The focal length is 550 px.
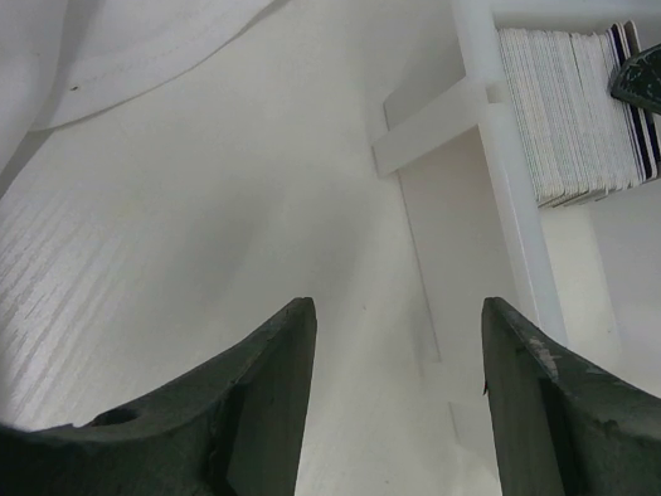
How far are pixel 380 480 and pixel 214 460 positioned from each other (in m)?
0.151

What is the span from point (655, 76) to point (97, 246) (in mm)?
184

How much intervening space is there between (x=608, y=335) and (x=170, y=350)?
193mm

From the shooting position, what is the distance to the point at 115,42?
19.1 centimetres

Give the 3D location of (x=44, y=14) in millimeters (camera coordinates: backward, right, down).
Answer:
(-161, -78, -65)

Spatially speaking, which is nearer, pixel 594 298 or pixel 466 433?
pixel 466 433

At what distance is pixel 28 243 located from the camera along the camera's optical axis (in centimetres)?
18.0

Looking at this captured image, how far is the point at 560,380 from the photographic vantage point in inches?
3.25

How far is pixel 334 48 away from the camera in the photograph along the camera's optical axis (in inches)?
8.67

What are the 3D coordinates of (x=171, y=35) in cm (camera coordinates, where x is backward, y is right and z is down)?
(-19.8, -5.5, -7.5)

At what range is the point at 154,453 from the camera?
2.20 inches

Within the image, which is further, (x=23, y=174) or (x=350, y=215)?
(x=350, y=215)

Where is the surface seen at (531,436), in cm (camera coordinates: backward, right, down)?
(-8.7, 3.3, 3.1)

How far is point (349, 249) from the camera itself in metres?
0.213

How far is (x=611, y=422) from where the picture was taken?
0.063 metres

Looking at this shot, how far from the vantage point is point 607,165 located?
16.3 centimetres

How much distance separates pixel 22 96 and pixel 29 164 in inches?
0.99

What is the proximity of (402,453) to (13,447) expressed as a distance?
0.614 feet

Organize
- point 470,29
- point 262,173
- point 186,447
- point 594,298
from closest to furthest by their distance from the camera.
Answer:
point 186,447
point 470,29
point 262,173
point 594,298

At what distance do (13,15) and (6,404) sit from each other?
0.360 ft

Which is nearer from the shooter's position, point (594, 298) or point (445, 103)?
point (445, 103)

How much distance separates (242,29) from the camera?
20.7 centimetres

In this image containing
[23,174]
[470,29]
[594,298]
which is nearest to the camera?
[470,29]
